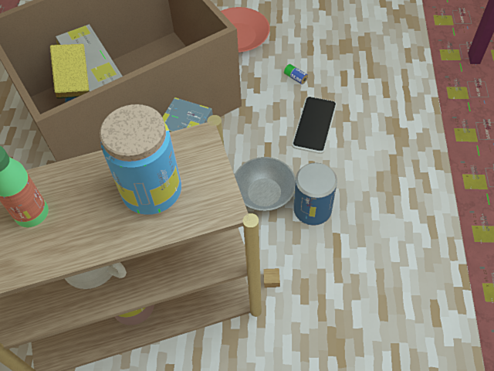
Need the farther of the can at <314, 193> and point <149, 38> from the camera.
point <149, 38>
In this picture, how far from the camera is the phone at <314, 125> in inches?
48 inches
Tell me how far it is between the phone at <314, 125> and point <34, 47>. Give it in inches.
24 inches
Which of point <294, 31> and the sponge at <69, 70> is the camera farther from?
point <294, 31>
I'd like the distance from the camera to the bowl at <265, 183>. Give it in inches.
45 inches
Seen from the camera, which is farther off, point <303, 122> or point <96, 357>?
point <303, 122>
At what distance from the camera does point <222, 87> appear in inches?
46 inches
